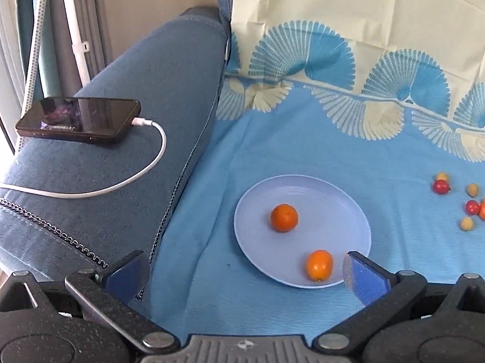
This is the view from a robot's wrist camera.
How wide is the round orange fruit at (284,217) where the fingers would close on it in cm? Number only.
3.9
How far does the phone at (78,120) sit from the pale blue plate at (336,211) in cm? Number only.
37.7
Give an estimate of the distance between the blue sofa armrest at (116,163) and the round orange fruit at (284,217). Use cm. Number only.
22.9
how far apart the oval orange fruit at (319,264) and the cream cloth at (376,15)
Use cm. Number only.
59.9
